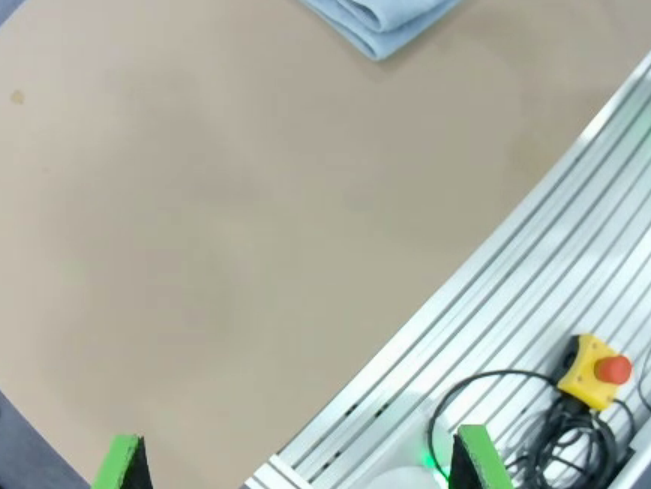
How far is the spot at 276,107 located from the spot at 383,56, in metres? Tell me briefly.
0.126 m

Need to know the nearer one: the spot at 383,56 or the spot at 629,440. Tell me briefly.
the spot at 383,56

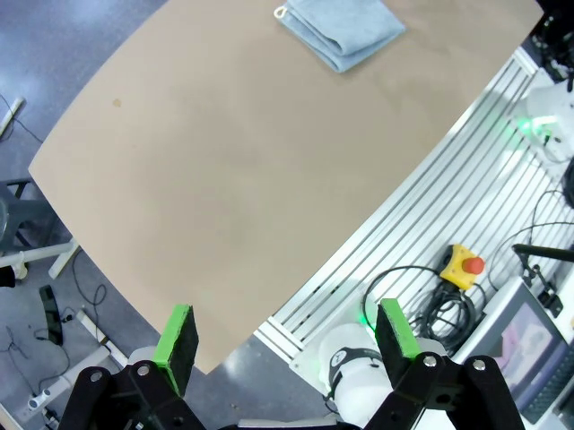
How far is the spot at 217,134 located from the spot at 104,51, in metres? Tell me briefly.
1.462 m

Need to know the nearer one: the spot at 502,61 or the spot at 104,51. Tell me briefly.
the spot at 502,61

